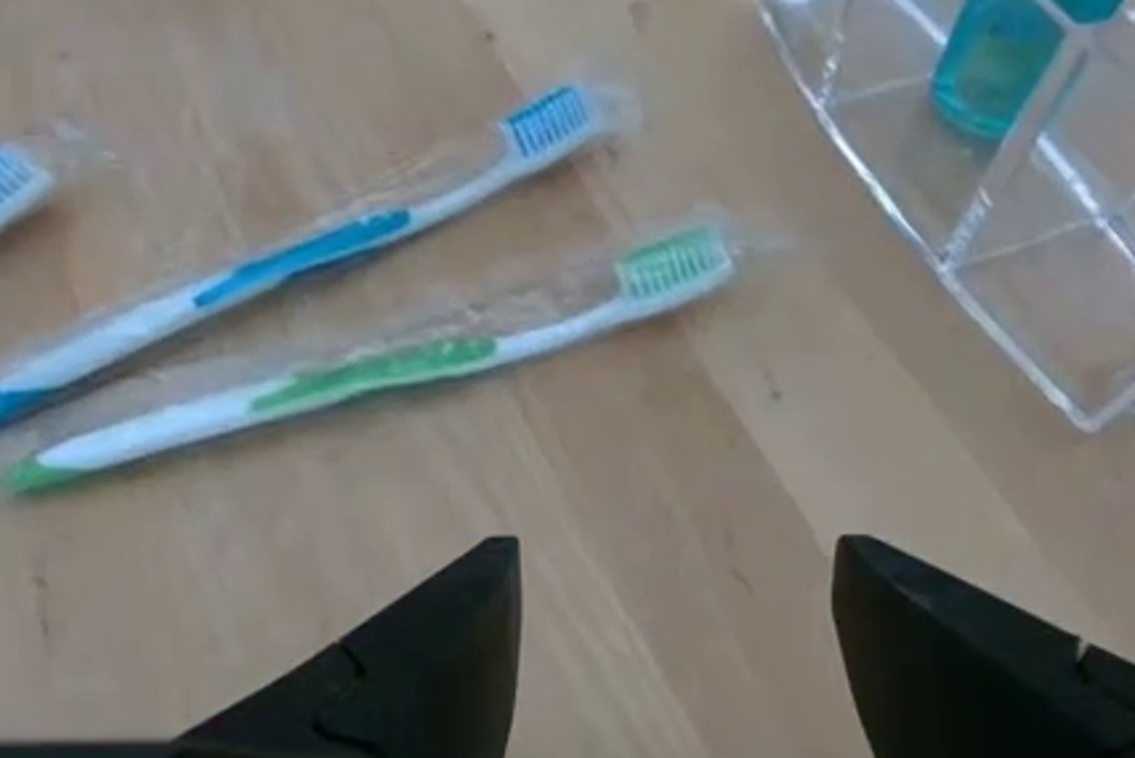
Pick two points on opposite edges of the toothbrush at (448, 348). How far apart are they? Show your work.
True size ~ 18.3 cm
Edges: (21, 494), (730, 253)
Size in the image = sqrt((730 - 21)**2 + (494 - 253)**2) = 749 px
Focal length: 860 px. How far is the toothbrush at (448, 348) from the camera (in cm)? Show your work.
Distance = focal length * true size / size in the image = 860 * 18.3 / 749 = 21.0 cm
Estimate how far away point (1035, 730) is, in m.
0.065
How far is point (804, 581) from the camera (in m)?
0.196
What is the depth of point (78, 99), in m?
0.262
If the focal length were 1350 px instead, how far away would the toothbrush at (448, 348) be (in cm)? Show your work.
Distance = focal length * true size / size in the image = 1350 * 18.3 / 749 = 33.0 cm
